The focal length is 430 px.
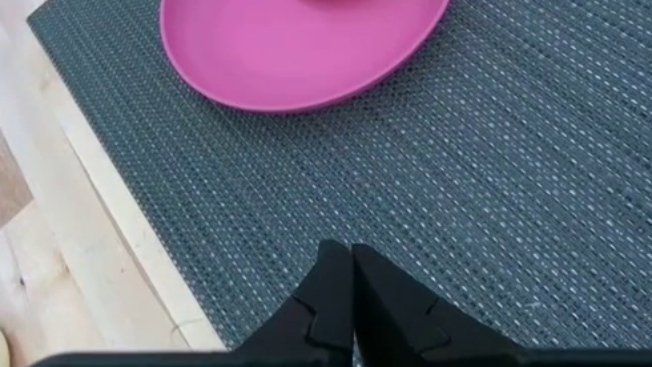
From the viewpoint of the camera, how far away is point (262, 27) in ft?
0.959

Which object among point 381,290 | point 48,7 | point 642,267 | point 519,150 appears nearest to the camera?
point 381,290

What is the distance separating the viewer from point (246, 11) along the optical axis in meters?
0.300

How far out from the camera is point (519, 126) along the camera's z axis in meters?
0.235

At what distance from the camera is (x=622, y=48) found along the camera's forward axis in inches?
9.27

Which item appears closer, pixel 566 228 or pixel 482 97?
pixel 566 228

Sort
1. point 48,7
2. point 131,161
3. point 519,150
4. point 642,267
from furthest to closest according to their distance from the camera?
point 48,7, point 131,161, point 519,150, point 642,267

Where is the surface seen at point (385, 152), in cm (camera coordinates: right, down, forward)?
(3.3, -1.8, 24.9)

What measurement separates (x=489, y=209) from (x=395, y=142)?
62 mm

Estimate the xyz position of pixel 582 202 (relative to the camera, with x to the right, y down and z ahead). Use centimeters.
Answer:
(12.5, 0.9, 21.6)

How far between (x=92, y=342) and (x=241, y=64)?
196mm

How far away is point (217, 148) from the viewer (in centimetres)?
27.7

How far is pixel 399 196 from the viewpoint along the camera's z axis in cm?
23.8

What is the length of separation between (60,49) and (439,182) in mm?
318

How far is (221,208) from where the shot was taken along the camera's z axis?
0.859 ft

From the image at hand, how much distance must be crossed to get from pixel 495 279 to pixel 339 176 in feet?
0.320

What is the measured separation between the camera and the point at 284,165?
26.1cm

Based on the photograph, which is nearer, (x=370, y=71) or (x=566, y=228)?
(x=566, y=228)

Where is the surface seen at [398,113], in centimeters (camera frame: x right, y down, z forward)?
(4.2, -4.0, 25.4)

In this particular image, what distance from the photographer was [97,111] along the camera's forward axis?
312 millimetres

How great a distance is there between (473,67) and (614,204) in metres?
0.102

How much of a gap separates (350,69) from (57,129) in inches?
8.83

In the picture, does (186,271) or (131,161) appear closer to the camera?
(186,271)
